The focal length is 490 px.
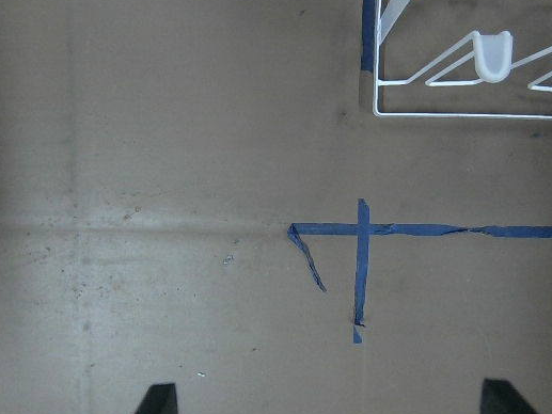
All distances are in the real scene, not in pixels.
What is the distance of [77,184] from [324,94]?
22.7 cm

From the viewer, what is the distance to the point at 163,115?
42.7 centimetres

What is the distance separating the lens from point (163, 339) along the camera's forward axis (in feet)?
1.458

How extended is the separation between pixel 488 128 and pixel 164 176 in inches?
11.03

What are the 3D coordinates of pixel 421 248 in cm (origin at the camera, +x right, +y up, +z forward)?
(12.6, -3.6, 42.5)

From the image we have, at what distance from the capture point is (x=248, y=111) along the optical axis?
42.3cm

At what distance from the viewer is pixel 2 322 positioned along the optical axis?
45.0cm

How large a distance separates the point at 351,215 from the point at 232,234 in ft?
0.346

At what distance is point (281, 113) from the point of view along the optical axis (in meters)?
0.422

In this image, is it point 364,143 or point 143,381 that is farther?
point 143,381

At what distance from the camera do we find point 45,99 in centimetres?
43.1

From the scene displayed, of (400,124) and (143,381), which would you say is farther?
(143,381)

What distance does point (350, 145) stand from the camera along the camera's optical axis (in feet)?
1.382

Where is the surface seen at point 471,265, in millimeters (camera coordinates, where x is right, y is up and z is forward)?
(170, -51, 424)

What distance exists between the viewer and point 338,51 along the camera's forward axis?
1.362 feet

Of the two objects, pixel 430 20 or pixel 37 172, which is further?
pixel 37 172

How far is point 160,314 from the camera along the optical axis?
44.3cm

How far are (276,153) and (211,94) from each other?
7.4 centimetres

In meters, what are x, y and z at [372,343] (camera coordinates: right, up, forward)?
(0.085, -0.121, 0.435)

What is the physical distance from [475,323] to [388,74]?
0.231 meters

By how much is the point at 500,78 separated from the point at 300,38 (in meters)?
0.202
